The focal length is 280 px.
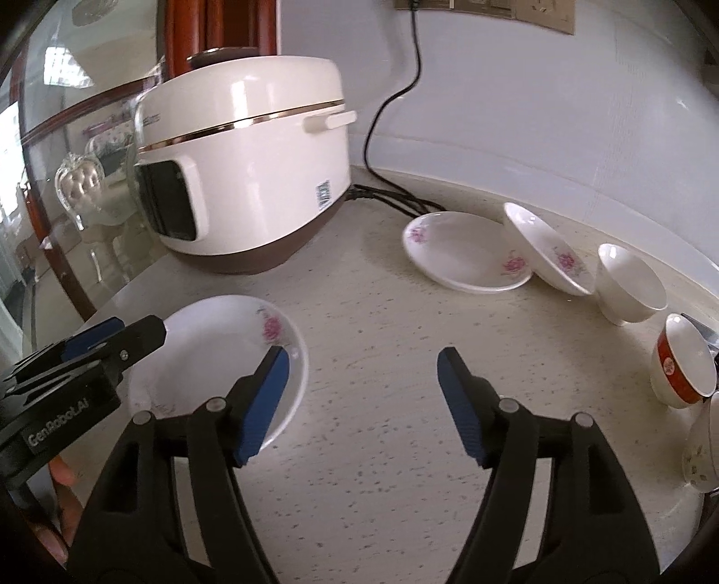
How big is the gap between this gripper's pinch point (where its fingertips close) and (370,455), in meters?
0.08

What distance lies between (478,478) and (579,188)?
41.4cm

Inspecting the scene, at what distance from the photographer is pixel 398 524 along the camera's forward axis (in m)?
0.12

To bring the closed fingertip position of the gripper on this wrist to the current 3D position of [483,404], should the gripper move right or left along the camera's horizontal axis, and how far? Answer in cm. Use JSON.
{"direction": "right", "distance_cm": 3.6}

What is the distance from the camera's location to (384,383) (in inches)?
7.82

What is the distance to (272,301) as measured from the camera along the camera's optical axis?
0.859ft

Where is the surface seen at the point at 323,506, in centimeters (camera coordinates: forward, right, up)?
(13.1, -2.4, -13.5)

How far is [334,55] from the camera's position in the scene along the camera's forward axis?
341 millimetres

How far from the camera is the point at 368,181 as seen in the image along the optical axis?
0.45 metres

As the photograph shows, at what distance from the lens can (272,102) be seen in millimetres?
187

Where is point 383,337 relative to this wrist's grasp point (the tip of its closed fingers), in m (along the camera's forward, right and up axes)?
(0.102, 0.017, -0.005)

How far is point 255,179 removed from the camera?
0.22 metres

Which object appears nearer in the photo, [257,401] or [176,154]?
[257,401]

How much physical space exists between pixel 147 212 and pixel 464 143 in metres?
0.44

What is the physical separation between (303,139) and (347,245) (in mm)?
139

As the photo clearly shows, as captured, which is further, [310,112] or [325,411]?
[310,112]

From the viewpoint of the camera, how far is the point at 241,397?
79mm

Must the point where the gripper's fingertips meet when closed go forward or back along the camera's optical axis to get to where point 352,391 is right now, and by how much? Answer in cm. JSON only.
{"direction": "forward", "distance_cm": 6.5}

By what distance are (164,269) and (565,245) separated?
55.8 cm

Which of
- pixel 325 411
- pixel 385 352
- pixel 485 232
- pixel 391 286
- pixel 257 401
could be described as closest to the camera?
pixel 257 401

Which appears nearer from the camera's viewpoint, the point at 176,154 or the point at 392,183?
the point at 176,154

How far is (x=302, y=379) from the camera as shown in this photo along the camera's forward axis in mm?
176

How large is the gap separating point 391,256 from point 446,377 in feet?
0.74

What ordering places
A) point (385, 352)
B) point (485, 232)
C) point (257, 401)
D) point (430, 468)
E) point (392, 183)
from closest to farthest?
point (257, 401)
point (430, 468)
point (385, 352)
point (485, 232)
point (392, 183)

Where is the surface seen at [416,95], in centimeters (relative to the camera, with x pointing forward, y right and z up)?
(34.2, 8.3, 29.1)

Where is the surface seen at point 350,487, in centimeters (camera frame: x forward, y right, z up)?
(14.1, -0.7, -12.5)

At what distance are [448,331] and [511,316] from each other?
0.07 meters
